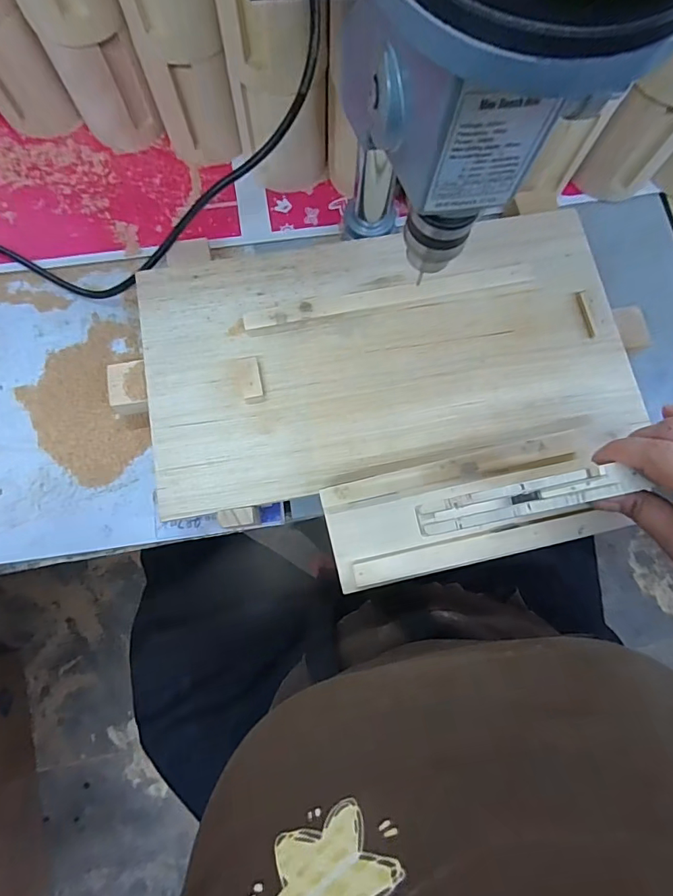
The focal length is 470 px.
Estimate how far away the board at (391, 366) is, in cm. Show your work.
Endpoints: (146, 399), (611, 314)
True size ~ 37.7 cm
Apparent size = sqrt((611 - 146)**2 + (399 - 314)**2) = 473 px
Depth = focal length * true size / apparent size = 470 * 37.7 / 473 = 37.5 cm
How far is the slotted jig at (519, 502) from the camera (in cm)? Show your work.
Endpoints: (418, 524), (643, 477)
True size ~ 12.7 cm
Apparent size = sqrt((643 - 418)**2 + (524 - 477)**2) = 230 px
Depth = focal length * true size / apparent size = 470 * 12.7 / 230 = 26.0 cm
